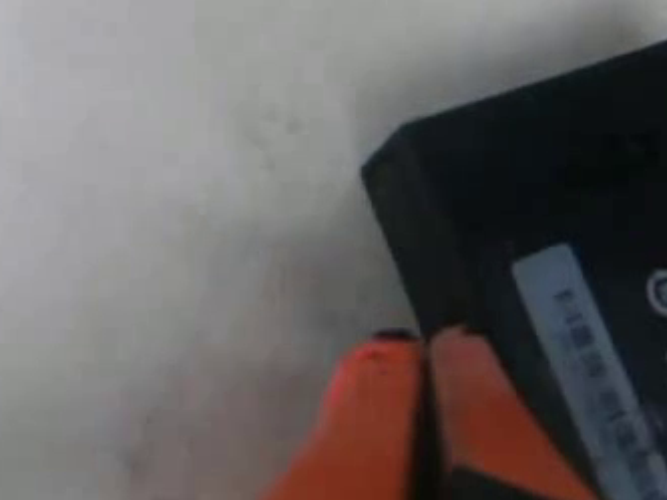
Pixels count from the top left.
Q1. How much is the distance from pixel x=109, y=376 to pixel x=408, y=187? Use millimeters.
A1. Estimated: 45mm.

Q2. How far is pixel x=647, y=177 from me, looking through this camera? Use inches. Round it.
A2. Around 5in.

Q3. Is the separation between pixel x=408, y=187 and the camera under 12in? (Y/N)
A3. Y

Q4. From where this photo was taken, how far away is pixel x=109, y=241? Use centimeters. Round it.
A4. I'd say 14cm.

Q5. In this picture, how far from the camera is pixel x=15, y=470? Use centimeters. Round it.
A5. Approximately 13cm.

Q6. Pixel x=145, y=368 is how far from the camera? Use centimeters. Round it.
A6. About 13cm from the camera.

